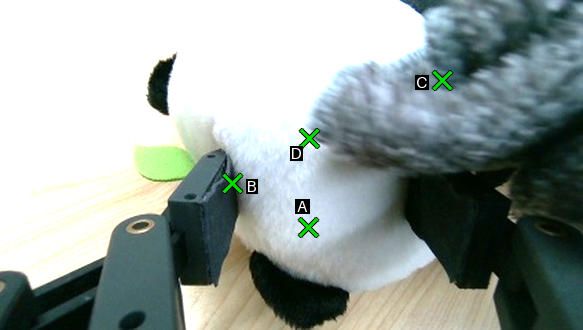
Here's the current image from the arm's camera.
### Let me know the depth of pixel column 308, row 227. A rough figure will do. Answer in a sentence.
The distance between the lens and pixel column 308, row 227 is 9 cm.

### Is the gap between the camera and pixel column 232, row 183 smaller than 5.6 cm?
Nope

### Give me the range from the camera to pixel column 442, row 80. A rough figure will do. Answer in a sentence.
From the viewpoint of this photo, pixel column 442, row 80 is 8 cm away.

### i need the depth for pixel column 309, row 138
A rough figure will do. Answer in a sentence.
Relative to the camera, pixel column 309, row 138 sits at a depth of 8 cm.

